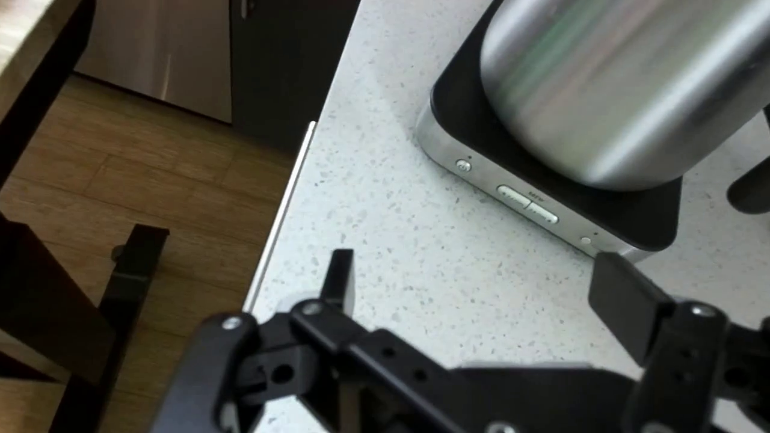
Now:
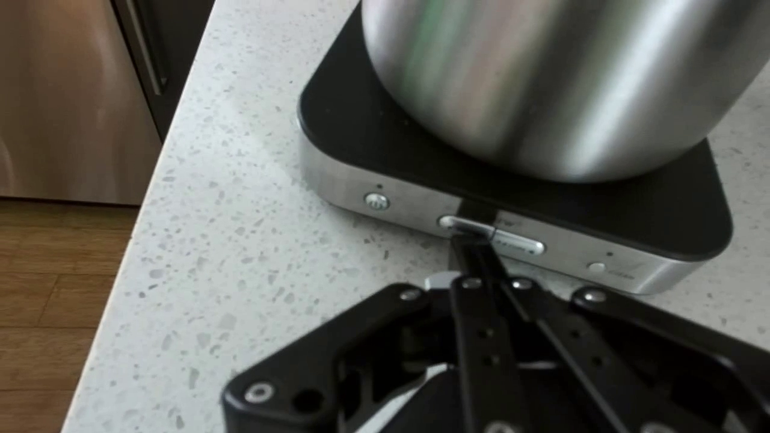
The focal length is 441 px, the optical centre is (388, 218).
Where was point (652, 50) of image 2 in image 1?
[652, 122]
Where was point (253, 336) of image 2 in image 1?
[376, 225]
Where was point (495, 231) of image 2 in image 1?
[531, 202]
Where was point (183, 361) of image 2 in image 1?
[337, 227]
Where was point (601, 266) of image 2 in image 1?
[589, 240]
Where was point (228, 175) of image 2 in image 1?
[367, 124]
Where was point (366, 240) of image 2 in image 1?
[446, 188]
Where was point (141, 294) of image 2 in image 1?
[315, 184]
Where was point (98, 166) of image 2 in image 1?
[166, 66]
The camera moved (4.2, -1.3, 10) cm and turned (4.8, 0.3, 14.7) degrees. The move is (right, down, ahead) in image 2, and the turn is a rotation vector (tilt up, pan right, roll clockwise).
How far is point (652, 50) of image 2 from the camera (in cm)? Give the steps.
Match in image 1: (652, 122)
Lens distortion: small
Without the rotation = (652, 122) rotated by (-4.8, -0.3, -14.7) degrees = (616, 98)
Shift in y = 98 - 50 = 48 px
Pixels from centre = 98 - 218 = -120 px
Depth = (focal length * move down - pixels from centre * move ahead) / shift = (441 * (-1.3) - (-120) * 10) / 48 = (-573.3 - (-1200)) / 48 = 626.7 / 48 = 13.1 cm
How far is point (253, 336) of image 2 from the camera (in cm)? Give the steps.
Match in image 1: (376, 225)
Lens distortion: small
Without the rotation = (376, 225) rotated by (-4.8, -0.3, -14.7) degrees = (381, 265)
Shift in x = 381 - 253 = 128 px
Pixels from centre = 381 - 388 = -7 px
Depth = (focal length * move right - pixels from centre * move ahead) / shift = (441 * 4.2 - (-7) * 10) / 128 = (1852.2 - (-70)) / 128 = 1922.2 / 128 = 15.0 cm
